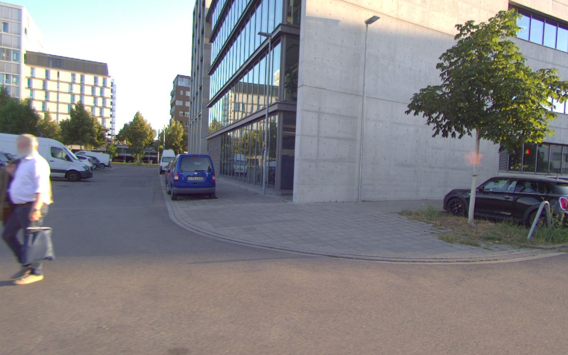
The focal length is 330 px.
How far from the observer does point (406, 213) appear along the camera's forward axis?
1004 centimetres

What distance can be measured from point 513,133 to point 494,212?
2282mm

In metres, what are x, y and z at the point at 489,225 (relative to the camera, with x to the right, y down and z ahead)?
(5.22, 1.18, 8.50)

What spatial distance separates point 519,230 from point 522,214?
1.67m

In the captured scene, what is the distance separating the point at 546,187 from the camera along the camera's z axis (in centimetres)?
855

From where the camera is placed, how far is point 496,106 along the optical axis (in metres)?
8.72

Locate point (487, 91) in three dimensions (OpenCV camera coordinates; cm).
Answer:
(576, -233, 941)

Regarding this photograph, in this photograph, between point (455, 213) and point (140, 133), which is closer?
point (455, 213)

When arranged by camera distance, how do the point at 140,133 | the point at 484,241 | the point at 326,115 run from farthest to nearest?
the point at 140,133 → the point at 326,115 → the point at 484,241

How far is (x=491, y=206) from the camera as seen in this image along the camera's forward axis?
9.78 metres

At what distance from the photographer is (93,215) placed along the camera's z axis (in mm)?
8807

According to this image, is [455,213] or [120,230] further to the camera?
[455,213]

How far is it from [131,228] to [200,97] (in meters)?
35.1

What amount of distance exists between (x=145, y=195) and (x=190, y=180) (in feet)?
8.13

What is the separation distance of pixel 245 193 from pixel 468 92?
920cm

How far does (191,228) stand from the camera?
7.68 meters

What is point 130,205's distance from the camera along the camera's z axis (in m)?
10.6

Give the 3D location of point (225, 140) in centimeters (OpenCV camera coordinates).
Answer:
(-481, -289, 2734)

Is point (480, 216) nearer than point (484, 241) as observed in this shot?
No

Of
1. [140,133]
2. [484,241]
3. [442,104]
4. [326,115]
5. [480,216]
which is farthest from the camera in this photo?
[140,133]

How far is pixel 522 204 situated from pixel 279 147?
9754mm

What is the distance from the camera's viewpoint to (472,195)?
31.0 feet

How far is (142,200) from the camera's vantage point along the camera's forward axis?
41.0 feet
